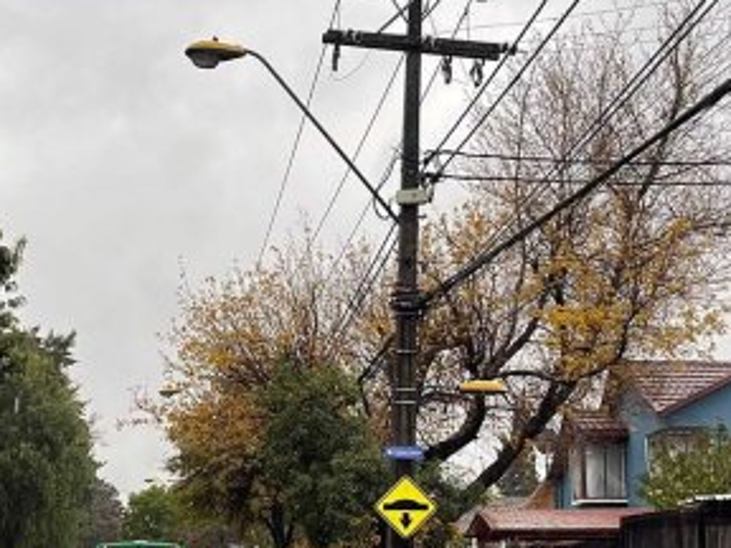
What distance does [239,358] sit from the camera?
39.1 m

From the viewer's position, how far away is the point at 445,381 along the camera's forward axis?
32.6 metres

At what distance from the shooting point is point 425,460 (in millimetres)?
28934

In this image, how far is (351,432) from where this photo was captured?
30.8m

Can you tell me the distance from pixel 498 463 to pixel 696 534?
191 inches

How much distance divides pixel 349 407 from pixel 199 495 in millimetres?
12291

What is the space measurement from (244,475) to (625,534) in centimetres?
1385

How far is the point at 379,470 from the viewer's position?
96.1 ft

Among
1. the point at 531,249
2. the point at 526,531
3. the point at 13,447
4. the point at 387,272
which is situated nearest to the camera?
the point at 531,249

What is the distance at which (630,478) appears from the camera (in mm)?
48937

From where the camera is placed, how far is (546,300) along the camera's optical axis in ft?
99.0

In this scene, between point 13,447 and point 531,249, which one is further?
point 13,447

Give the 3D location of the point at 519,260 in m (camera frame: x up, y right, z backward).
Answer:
(0.27, 3.08, -30.48)

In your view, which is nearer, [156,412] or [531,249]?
[531,249]

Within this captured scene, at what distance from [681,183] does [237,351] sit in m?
14.1

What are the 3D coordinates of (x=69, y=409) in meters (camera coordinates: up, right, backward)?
(-6.03, -13.15, -66.61)

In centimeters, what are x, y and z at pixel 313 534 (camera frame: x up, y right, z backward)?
(-520, -104, -2994)

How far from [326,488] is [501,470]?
3.79 m

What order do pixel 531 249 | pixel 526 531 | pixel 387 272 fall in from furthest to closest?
pixel 526 531
pixel 387 272
pixel 531 249

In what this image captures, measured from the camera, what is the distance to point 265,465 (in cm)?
3219

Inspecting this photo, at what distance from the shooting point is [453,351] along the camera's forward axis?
104 feet

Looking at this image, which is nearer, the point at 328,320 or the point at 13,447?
the point at 328,320

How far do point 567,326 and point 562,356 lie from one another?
84 centimetres
